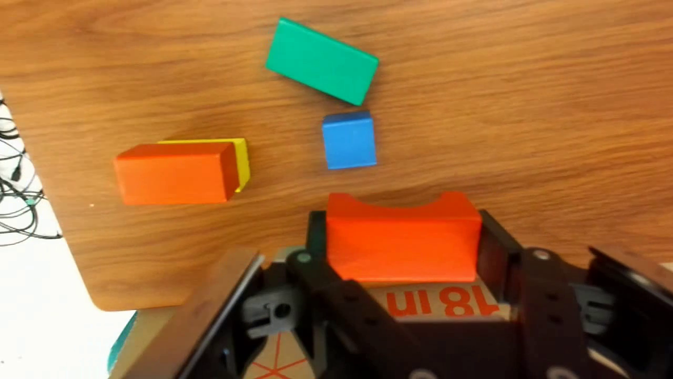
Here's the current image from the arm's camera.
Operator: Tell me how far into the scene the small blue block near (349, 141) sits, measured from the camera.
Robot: 23.3 cm or so.
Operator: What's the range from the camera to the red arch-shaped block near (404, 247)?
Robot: Around 15.3 cm.
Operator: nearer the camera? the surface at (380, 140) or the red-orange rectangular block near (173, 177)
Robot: That would be the red-orange rectangular block near (173, 177).
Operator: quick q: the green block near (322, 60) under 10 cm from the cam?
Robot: no
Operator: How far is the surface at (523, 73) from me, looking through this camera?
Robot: Approximately 24.4 cm.
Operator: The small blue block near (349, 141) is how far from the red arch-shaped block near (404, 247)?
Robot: The distance is about 9.8 cm.
